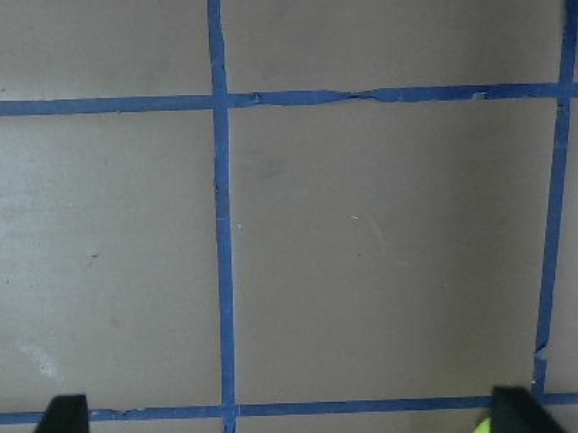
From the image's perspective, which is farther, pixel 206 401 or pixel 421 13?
pixel 206 401

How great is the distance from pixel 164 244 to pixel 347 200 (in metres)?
0.135

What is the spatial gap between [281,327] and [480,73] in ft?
0.757

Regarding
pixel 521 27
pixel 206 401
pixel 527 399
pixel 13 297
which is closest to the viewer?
pixel 527 399

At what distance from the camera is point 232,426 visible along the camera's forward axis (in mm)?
521

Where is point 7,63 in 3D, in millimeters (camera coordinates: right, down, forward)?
(-189, -103, 423)

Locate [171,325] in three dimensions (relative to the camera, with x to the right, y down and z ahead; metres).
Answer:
(-0.088, 0.081, 0.491)

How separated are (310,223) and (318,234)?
0.011 m

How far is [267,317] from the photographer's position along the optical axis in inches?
19.48

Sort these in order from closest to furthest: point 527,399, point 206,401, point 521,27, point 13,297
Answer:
point 527,399 → point 521,27 → point 13,297 → point 206,401

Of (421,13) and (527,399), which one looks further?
(421,13)

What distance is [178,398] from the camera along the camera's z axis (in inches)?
20.05

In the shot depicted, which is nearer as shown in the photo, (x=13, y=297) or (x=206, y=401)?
(x=13, y=297)

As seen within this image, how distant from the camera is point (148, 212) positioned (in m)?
0.463

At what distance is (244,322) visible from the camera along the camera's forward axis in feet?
1.623

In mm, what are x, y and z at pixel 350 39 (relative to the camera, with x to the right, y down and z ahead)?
(41, -119, 437)

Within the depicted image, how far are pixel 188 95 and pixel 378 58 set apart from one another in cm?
13.2

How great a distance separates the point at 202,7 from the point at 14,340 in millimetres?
280

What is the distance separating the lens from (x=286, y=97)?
44.6 cm

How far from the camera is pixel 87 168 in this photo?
1.474 ft

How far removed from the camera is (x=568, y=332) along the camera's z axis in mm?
519

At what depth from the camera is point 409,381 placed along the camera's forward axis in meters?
0.520

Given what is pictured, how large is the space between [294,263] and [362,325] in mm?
72
